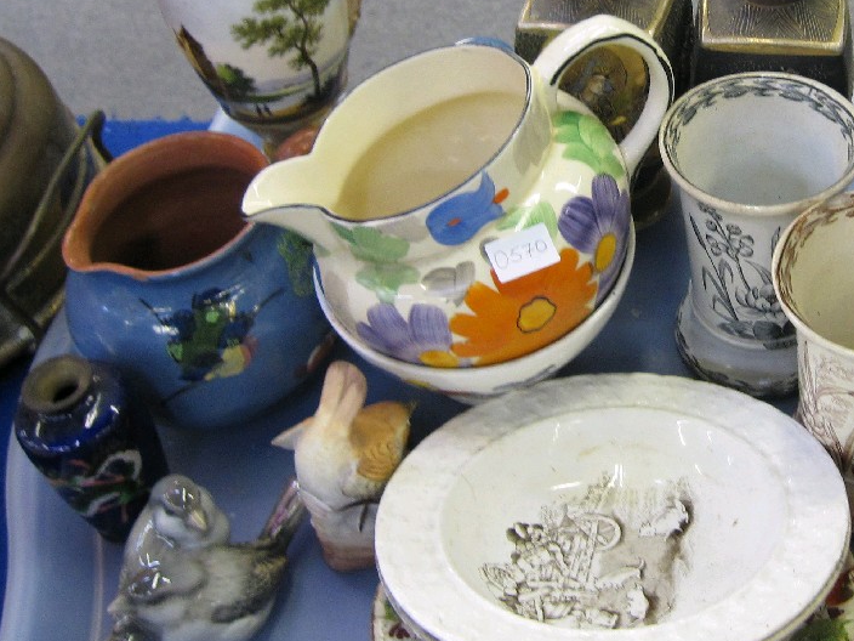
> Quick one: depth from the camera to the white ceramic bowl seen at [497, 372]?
28.9 inches.
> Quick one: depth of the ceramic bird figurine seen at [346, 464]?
28.7 inches.
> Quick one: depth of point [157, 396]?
30.2 inches.
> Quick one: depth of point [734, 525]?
28.4 inches.
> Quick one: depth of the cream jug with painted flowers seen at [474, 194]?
27.6 inches.
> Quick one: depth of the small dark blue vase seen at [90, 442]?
28.6 inches.
